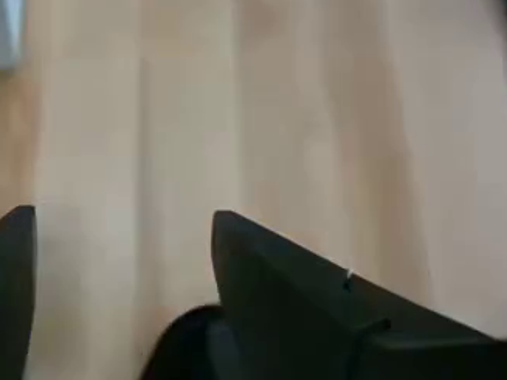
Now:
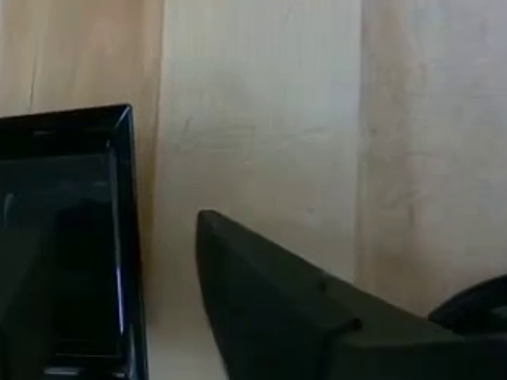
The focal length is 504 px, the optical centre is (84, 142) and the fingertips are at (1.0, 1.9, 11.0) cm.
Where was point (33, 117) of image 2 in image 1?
out of view
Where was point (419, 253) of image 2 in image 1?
[163, 300]
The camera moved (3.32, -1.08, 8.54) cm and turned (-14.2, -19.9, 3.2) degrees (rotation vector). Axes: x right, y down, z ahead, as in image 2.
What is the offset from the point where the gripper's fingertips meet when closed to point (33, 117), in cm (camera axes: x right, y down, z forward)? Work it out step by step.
Same point in image 1: out of view, so can't triangulate
Depth by eye ≈ 12.0 cm
Right of the camera = (x - centre x) × depth / focal length = (33 - 84) × 12.0 / 504 = -1.2 cm
Down from the camera = (y - centre y) × depth / focal length = (117 - 142) × 12.0 / 504 = -0.6 cm
From the fingertips = (right, down, depth) - fingertips = (-1.2, -0.6, 12.0) - (1.0, 1.9, 11.0) = (-2.2, -2.5, 1.0) cm
Between the fingers? no
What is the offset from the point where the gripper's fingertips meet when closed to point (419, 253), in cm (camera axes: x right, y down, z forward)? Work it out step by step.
Same point in image 1: (163, 300)
Lens distortion: small
With the camera's turn undone = (163, 300) rotated by (14.2, 19.9, -3.2) degrees = (359, 170)
Shift in y = 170 - 253 = -83 px
Pixels from centre = 170 - 142 = 28 px
Depth = (focal length × move down - pixels from centre × move ahead) / shift = (504 × (-1.08) - 28 × 8.54) / (-83) = (-544.32 - 239.12) / (-83) = -783.44 / (-83) = 9.4 cm
Right of the camera = (x - centre x) × depth / focal length = (419 - 84) × 9.4 / 504 = 6.2 cm
Down from the camera = (y - centre y) × depth / focal length = (253 - 142) × 9.4 / 504 = 2.1 cm
From the fingertips = (right, down, depth) - fingertips = (6.2, 2.1, 9.4) - (1.0, 1.9, 11.0) = (5.2, 0.2, -1.6) cm
Between the fingers? no
